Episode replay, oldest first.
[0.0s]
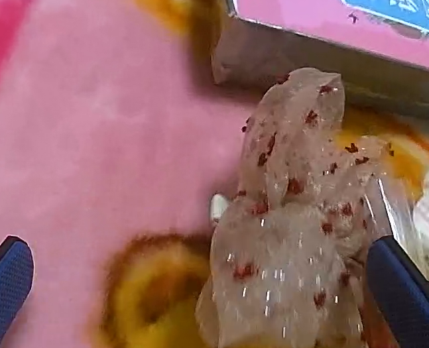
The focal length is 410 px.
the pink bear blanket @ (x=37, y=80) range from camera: 16 centimetres
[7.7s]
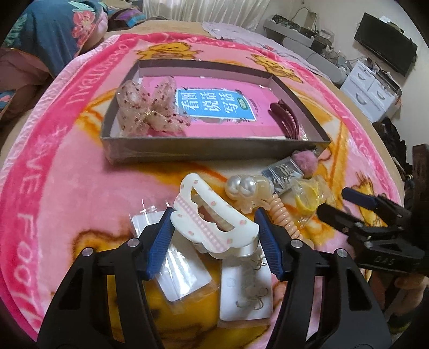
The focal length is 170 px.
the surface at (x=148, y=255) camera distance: 7 centimetres
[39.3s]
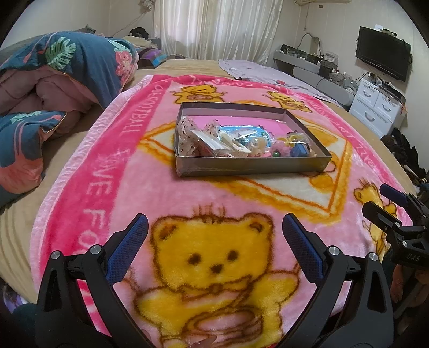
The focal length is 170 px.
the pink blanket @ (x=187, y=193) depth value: 23 centimetres
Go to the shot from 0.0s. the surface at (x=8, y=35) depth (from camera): 17 centimetres
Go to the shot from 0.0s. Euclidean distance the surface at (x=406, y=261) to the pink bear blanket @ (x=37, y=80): 15 centimetres
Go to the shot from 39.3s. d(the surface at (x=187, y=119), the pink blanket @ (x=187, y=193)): 14 centimetres
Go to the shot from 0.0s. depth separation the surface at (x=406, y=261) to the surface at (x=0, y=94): 6 centimetres
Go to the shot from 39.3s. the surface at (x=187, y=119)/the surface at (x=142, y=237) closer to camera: the surface at (x=142, y=237)
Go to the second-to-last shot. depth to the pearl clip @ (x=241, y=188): 14 centimetres
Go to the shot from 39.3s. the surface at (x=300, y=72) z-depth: 186 centimetres
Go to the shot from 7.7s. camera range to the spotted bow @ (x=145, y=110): 17 centimetres
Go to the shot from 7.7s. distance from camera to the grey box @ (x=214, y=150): 17 centimetres
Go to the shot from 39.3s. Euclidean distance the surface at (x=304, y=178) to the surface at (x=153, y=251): 28 centimetres
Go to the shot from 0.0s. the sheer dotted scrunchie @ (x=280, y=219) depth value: 11 centimetres
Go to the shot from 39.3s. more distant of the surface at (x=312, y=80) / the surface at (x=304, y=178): the surface at (x=312, y=80)
